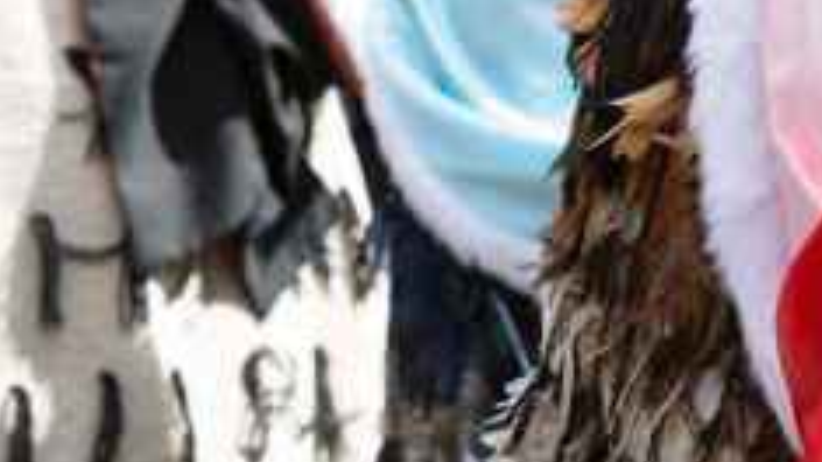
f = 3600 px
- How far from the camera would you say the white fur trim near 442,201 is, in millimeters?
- Approximately 2151 mm.
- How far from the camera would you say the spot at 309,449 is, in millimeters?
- Approximately 2298 mm.
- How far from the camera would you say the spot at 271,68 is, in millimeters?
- Approximately 2284 mm.
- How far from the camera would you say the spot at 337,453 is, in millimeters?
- Approximately 2326 mm.
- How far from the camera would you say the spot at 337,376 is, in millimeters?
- Approximately 2319 mm.
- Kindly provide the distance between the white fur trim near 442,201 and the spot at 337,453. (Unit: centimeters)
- approx 24.5 cm
